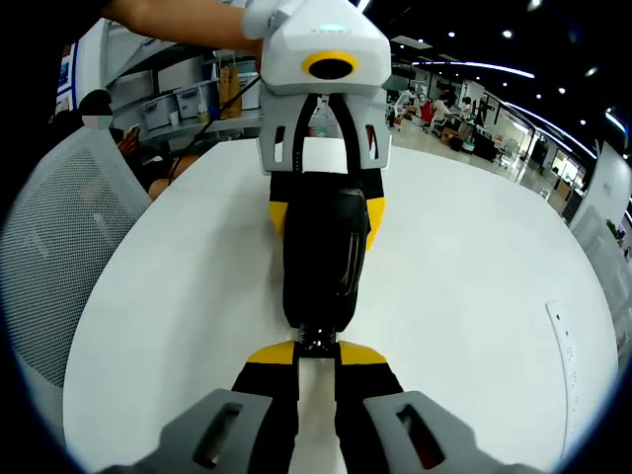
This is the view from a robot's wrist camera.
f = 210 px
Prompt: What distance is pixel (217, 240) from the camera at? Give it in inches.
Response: 7.8 in from the camera.

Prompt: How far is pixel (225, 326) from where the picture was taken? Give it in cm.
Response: It's roughly 13.6 cm from the lens.

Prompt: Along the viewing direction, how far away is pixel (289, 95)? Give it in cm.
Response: 11.2 cm, roughly.

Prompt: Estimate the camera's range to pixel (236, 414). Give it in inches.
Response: Its depth is about 1.9 in.

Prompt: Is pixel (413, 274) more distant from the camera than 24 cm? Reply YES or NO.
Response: NO

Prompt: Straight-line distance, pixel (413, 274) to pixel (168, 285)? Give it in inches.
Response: Looks like 9.0 in.

